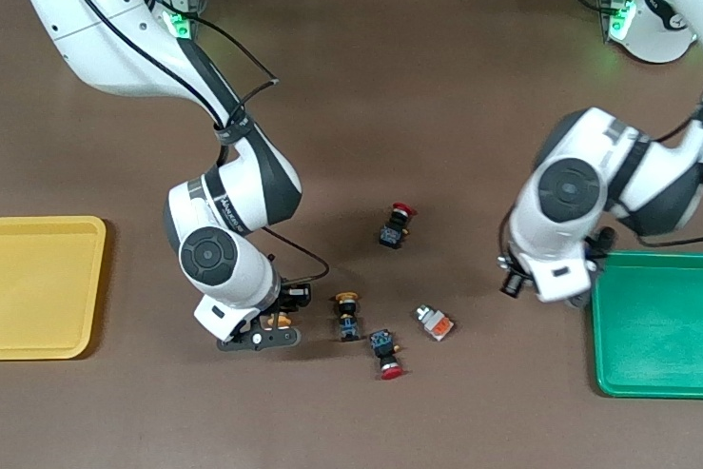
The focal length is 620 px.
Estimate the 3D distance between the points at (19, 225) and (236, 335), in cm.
54.8
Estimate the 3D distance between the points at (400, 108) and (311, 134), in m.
0.18
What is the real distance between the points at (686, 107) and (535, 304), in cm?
51.9
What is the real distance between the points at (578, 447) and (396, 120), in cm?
68.7
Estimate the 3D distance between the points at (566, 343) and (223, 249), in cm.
61.8
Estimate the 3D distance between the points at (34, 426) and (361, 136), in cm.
76.8
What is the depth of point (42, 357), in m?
1.05
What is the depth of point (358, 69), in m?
1.26
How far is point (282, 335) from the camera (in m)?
0.91
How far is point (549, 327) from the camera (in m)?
1.08
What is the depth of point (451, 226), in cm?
114.6
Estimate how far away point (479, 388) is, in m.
1.04
